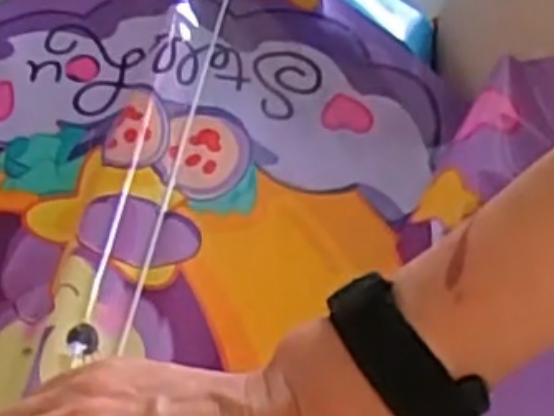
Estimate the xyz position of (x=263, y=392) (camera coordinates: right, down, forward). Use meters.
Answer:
(-0.005, 0.063, 0.341)

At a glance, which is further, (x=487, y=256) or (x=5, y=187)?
(x=5, y=187)

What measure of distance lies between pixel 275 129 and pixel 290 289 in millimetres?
106

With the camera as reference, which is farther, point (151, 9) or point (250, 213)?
point (151, 9)

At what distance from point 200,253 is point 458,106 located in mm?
175

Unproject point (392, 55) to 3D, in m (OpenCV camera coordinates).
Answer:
(0.067, -0.089, 0.564)

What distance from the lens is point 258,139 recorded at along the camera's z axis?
1.750ft

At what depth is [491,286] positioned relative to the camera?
0.324 meters

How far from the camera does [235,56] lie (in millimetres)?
567

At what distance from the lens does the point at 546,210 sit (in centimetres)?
32.5

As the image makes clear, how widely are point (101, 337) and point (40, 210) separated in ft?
0.374

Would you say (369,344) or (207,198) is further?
(207,198)

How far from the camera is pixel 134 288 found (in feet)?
1.492

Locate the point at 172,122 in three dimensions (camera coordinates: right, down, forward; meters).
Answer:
(-0.057, -0.047, 0.522)

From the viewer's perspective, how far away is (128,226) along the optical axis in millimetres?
472

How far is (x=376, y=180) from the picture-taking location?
1.731ft

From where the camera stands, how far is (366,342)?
0.333 m

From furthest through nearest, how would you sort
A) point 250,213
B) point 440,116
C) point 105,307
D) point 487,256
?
point 440,116, point 250,213, point 105,307, point 487,256

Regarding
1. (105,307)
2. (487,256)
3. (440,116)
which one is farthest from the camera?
(440,116)

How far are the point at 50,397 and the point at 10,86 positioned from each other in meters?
0.257

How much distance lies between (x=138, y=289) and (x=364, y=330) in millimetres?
154

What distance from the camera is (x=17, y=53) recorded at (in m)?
0.569

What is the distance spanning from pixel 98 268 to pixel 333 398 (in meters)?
0.162
